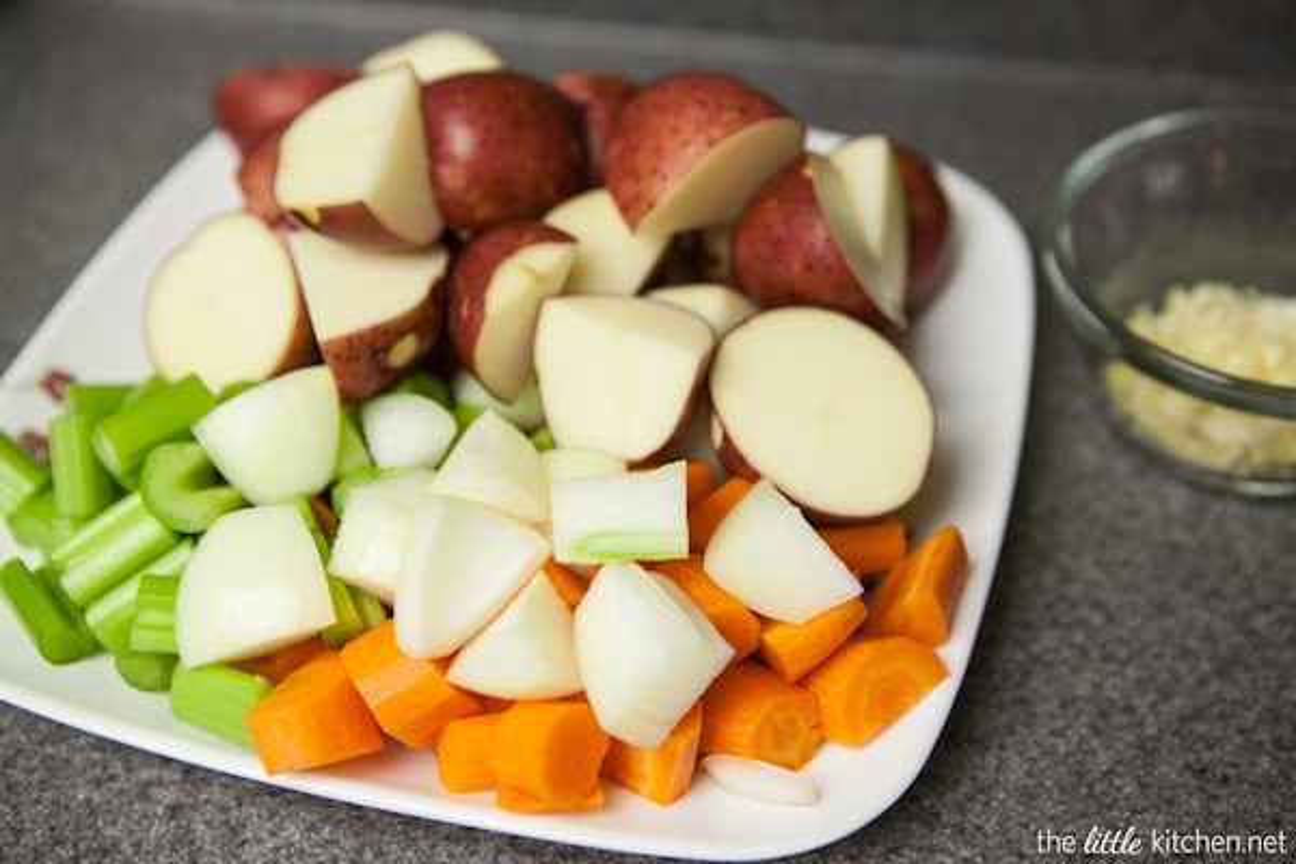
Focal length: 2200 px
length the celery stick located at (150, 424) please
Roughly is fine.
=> 3 cm.
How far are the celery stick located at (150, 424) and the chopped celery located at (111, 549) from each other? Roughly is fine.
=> 3 cm.
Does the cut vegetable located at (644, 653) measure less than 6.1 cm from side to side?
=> Yes.
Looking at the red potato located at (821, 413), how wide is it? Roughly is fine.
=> 4 cm.
